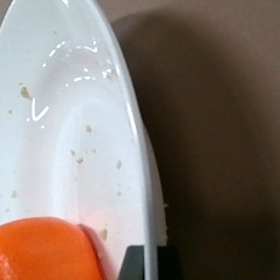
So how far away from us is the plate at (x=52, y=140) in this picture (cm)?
Roughly 26.9cm.

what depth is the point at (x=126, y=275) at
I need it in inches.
It's about 5.6in away.

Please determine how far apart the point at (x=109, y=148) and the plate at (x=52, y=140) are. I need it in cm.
Looks like 5.6cm.

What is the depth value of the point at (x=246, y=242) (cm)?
Close to 16.7cm.

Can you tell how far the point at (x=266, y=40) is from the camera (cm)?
16.1cm, roughly.

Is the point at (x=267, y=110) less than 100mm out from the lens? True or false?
false

